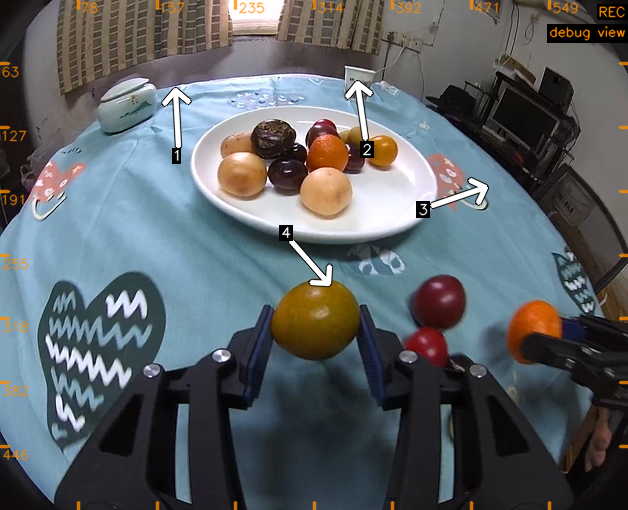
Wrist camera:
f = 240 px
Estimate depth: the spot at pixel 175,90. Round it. 45 centimetres
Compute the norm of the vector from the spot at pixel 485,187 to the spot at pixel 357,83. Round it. 35 centimetres
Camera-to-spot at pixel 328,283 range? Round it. 11 centimetres
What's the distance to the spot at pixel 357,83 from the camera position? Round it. 44 centimetres
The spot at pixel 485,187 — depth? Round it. 31 centimetres
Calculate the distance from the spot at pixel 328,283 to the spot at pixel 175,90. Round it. 67 centimetres
